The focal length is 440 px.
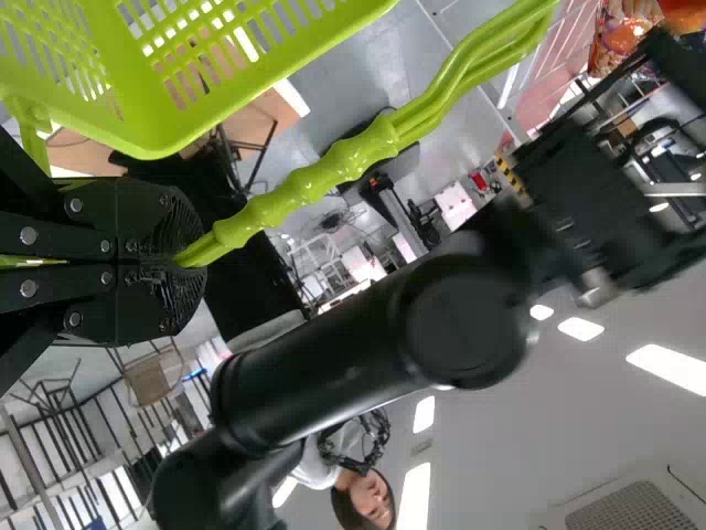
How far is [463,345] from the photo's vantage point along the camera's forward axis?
11.17 inches

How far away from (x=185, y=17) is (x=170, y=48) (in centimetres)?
2.3

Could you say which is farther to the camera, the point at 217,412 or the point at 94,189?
the point at 217,412

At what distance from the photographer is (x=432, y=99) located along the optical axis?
17.5 cm

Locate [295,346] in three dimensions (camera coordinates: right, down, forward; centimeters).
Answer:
(-4.2, 6.3, 32.1)

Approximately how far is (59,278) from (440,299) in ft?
0.668

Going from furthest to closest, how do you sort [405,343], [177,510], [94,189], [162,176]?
[162,176] → [177,510] → [405,343] → [94,189]

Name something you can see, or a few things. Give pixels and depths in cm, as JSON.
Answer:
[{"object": "green basket", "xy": [172, 127], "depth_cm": 30.8}]

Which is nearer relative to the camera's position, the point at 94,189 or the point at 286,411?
the point at 94,189

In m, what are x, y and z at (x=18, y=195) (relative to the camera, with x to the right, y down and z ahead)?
(-0.102, -0.020, 0.130)

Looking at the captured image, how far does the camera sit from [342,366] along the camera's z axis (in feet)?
1.012

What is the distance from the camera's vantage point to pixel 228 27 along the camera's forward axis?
292mm

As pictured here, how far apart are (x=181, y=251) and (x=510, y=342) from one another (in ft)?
0.685

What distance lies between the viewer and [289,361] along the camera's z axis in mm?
323

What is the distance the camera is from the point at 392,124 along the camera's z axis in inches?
6.93

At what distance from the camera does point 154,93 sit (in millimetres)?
302

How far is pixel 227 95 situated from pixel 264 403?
0.764ft

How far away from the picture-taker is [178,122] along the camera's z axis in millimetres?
309
